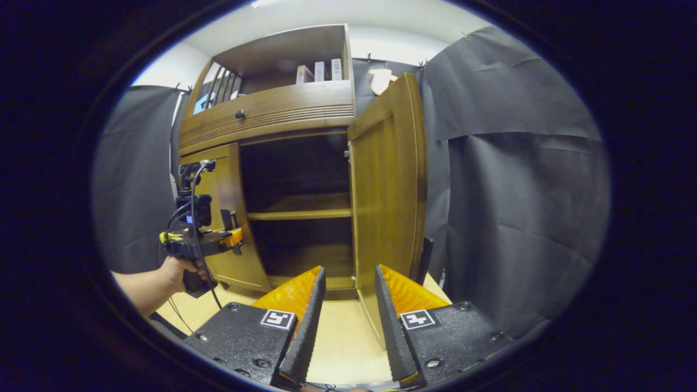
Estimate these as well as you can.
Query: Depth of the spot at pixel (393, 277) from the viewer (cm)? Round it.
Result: Roughly 12 centimeters from the viewpoint.
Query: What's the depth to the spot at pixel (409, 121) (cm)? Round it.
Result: The spot at pixel (409, 121) sits about 12 centimeters away.
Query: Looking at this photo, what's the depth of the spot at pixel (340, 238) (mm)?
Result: The depth is 807 millimeters.
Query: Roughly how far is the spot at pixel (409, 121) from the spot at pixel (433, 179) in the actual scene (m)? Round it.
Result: I get 0.98 meters.
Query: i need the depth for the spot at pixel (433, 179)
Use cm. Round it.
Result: Roughly 98 centimeters.
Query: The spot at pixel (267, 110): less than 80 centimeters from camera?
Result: yes
